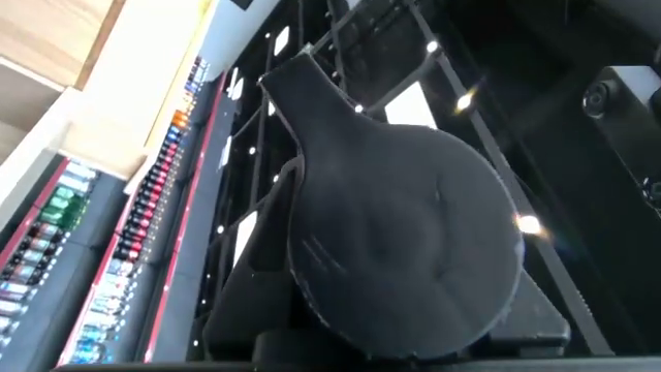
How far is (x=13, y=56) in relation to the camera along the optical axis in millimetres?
611

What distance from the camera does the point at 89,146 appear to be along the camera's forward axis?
0.797 m

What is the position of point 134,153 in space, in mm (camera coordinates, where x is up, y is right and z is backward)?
(80, -491, -837)

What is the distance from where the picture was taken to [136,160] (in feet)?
2.772

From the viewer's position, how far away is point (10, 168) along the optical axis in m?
0.484

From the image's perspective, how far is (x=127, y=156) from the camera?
84.0 centimetres

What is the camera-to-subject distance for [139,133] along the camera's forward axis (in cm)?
90.9

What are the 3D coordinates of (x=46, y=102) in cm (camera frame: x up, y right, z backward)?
(16.5, -56.6, -66.1)

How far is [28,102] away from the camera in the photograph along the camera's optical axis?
65.7 cm

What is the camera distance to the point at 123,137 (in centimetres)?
79.4

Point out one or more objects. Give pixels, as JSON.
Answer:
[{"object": "black bottle", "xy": [402, 248]}]
